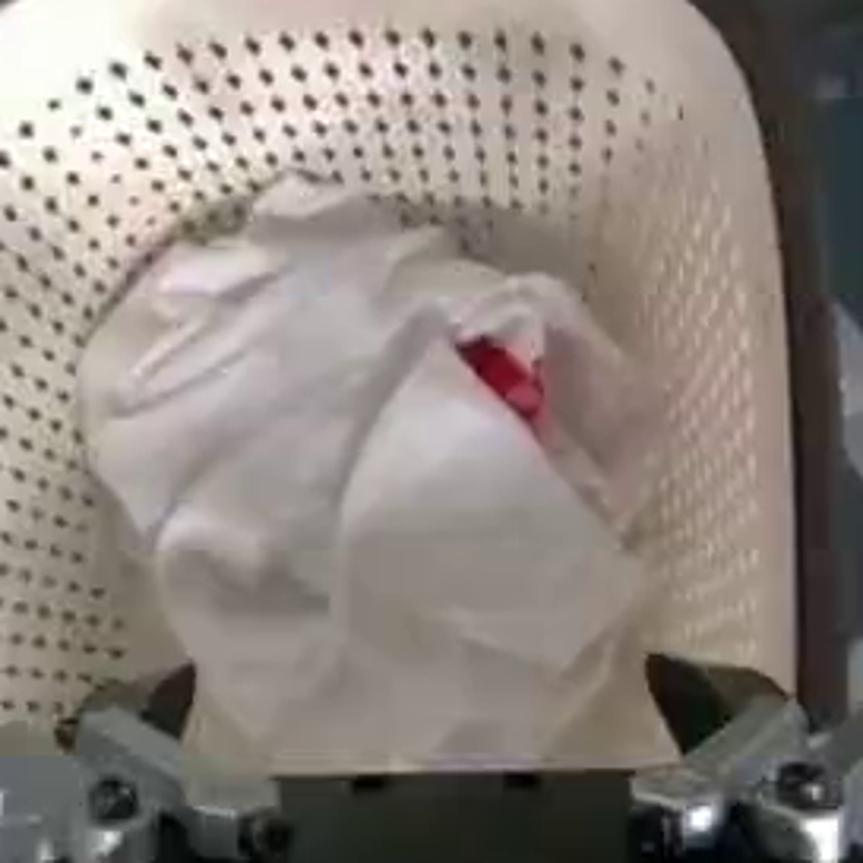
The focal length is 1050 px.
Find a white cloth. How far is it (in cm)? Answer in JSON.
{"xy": [371, 542], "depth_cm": 39.2}
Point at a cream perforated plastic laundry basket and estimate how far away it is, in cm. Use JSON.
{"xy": [485, 77], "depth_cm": 36.2}
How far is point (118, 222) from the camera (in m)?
0.436
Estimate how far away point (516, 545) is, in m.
0.386
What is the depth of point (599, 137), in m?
0.370
